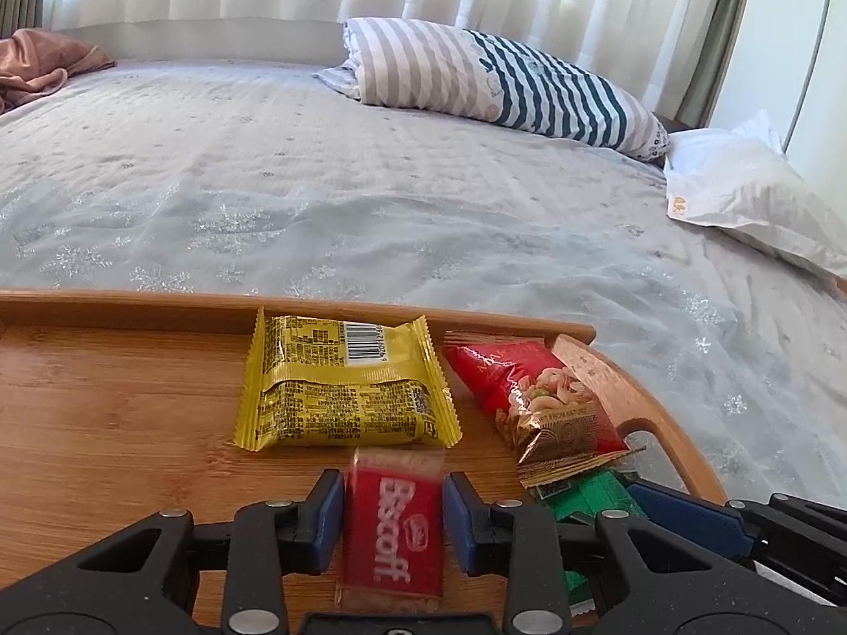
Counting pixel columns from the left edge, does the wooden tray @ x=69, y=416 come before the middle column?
Yes

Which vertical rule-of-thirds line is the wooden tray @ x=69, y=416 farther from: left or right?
Right

